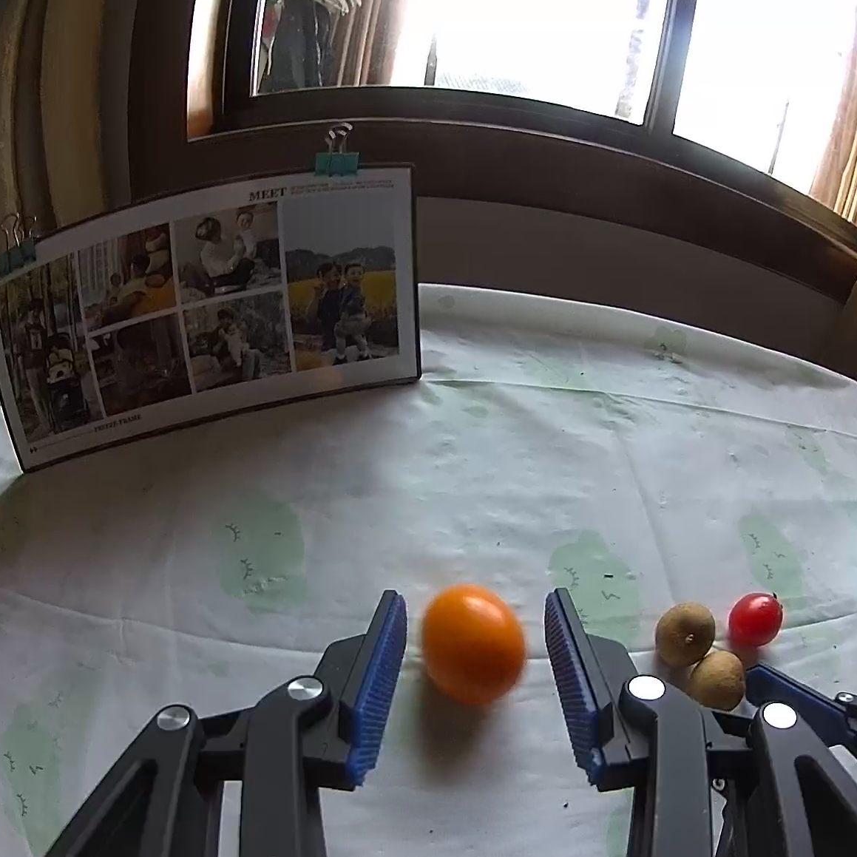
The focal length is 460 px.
Input: What's the actual width across the orange seen at column 473, row 643 (millimetres)? Leave out the unit.
Output: 34
Input: Which lies at the greater depth: the small red tomato seen at column 757, row 617 or the orange seen at column 473, row 643?
Output: small red tomato
